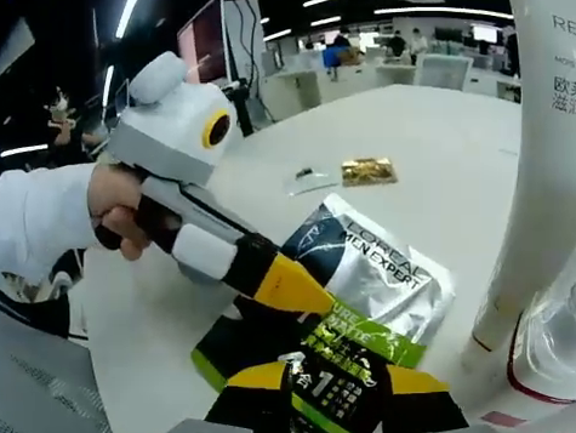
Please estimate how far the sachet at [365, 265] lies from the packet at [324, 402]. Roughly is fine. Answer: Approximately 9 cm.
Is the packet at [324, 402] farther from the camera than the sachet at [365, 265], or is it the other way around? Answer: The sachet.
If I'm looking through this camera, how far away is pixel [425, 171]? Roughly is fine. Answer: Approximately 28 cm.
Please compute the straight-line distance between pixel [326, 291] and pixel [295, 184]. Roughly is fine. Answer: Approximately 19 cm.
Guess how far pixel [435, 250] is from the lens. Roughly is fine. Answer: Approximately 18 cm.
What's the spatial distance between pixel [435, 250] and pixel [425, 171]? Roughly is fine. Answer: Approximately 14 cm.
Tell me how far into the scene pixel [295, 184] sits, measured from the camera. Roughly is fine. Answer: Approximately 32 cm.
